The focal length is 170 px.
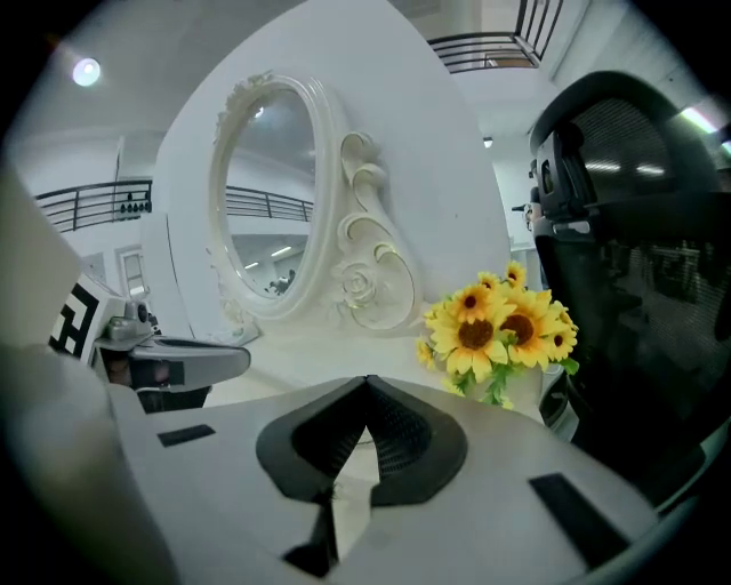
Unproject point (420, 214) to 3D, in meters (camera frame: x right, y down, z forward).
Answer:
(0.084, -0.122, 0.250)

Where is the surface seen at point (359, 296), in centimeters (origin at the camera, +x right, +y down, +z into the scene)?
(-1.1, 0.6, 25.9)

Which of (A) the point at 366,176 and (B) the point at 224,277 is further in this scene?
(B) the point at 224,277

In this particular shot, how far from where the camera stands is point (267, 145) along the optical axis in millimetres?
331

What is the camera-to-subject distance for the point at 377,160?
0.239 metres

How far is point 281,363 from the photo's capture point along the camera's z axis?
0.268m

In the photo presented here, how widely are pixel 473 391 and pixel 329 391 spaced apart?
128 mm

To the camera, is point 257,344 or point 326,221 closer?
point 326,221

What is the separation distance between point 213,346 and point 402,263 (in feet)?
0.783

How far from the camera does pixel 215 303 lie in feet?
1.754

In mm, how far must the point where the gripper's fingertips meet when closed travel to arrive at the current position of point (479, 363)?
103

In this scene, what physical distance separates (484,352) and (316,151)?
356mm

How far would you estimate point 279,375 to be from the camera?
0.774 feet

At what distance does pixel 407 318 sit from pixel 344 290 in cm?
11.3

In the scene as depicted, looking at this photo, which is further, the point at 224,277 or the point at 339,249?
the point at 224,277

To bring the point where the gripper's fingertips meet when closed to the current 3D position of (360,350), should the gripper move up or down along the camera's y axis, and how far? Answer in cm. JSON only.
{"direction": "down", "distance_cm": 3.9}

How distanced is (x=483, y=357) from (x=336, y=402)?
0.126 m

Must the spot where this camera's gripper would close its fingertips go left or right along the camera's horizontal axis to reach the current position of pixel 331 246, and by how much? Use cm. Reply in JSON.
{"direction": "left", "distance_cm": 4.9}

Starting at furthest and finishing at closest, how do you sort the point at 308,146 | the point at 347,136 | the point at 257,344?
the point at 257,344
the point at 308,146
the point at 347,136

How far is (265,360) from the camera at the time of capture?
29.0 cm

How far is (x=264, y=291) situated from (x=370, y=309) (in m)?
0.338

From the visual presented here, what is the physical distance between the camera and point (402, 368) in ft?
0.649

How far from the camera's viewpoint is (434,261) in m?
0.258

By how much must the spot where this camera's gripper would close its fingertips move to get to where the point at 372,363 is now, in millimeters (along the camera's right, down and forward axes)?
(16, 43, 116)

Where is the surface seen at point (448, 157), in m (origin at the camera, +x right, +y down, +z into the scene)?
(0.125, -0.207, 0.211)

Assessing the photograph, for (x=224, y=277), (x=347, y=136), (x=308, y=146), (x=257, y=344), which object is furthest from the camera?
(x=224, y=277)

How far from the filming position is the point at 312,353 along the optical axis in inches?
11.44
